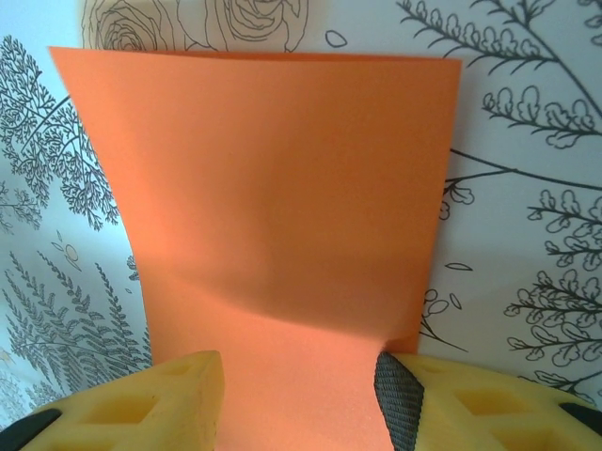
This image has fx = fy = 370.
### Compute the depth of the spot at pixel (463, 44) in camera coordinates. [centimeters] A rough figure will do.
Estimated at 6 cm.

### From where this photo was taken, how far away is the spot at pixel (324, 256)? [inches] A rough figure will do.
It's roughly 3 in from the lens.

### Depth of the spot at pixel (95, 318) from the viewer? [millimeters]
It's about 158 mm away.

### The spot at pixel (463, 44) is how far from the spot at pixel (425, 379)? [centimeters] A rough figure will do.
Around 6 cm, point to point.

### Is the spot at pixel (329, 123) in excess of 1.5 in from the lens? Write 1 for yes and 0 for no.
1

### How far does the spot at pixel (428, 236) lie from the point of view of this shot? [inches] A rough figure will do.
Looks like 3 in.

